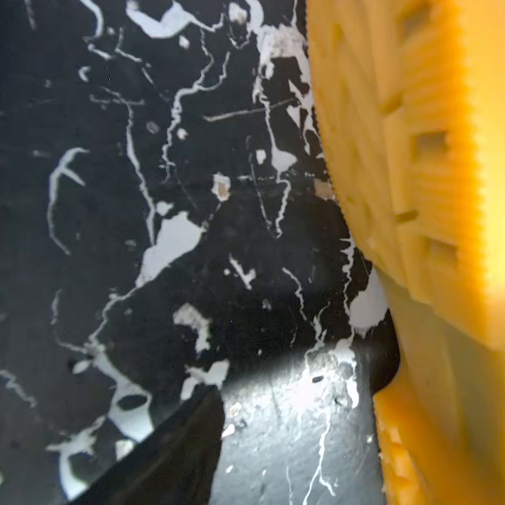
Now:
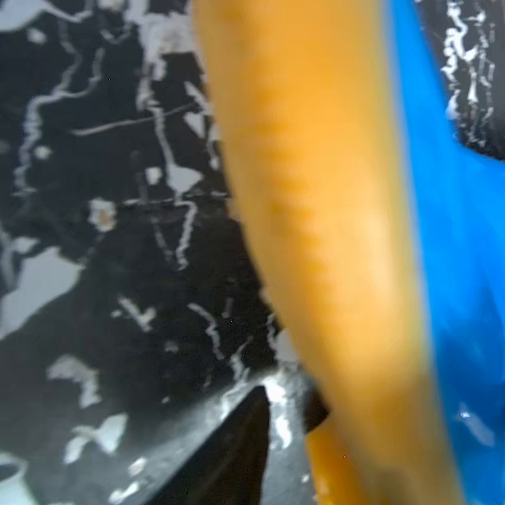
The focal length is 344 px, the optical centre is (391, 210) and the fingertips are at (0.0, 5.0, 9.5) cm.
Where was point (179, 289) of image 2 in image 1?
[276, 254]
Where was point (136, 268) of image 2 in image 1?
[244, 233]
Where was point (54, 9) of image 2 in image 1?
[198, 21]
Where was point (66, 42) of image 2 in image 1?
[204, 47]
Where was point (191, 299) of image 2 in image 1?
[284, 264]
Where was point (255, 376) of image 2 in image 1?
[331, 338]
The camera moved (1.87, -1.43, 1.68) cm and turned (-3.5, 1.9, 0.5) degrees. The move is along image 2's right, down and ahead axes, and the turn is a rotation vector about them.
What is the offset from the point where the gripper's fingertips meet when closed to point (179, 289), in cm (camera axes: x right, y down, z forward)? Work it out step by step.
Same point in image 1: (276, 254)
Lens distortion: small
Without the rotation = (276, 254) rotated by (3.5, -1.9, -0.5) degrees = (264, 234)
Disparity in x = 264 − 179 = 85 px
Pixels from centre = 264 − 391 = -127 px
Depth = (focal length × move right − pixels from centre × move ahead) / disparity = (344 × 1.87 − (-127) × 1.68) / 85 = (643.28 − (-213.36)) / 85 = 856.64 / 85 = 10.1 cm
Right of the camera = (x − centre x) × depth / focal length = (179 − 391) × 10.1 / 344 = -6.2 cm
Down from the camera = (y − centre y) × depth / focal length = (289 − 210) × 10.1 / 344 = 2.3 cm
From the fingertips = (right, down, depth) − fingertips = (-6.2, 2.3, 10.1) − (0.0, 5.0, 9.5) = (-6.2, -2.7, 0.6) cm
If I closed now, would that point be between the fingertips? no
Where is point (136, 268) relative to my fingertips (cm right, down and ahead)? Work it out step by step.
Same point in image 1: (244, 233)
Lens distortion: small
Without the rotation = (244, 233) rotated by (3.5, -1.9, -0.5) degrees = (231, 213)
Disparity in x = 231 − 136 = 95 px
Pixels from centre = 231 − 391 = -160 px
Depth = (focal length × move right − pixels from centre × move ahead) / disparity = (344 × 1.87 − (-160) × 1.68) / 95 = (643.28 − (-268.8)) / 95 = 912.08 / 95 = 9.6 cm
Right of the camera = (x − centre x) × depth / focal length = (136 − 391) × 9.6 / 344 = -7.1 cm
Down from the camera = (y − centre y) × depth / focal length = (268 − 210) × 9.6 / 344 = 1.6 cm
From the fingertips = (right, down, depth) − fingertips = (-7.1, 1.6, 9.6) − (0.0, 5.0, 9.5) = (-7.1, -3.4, 0.1) cm
If I closed now, would that point be between the fingertips? no
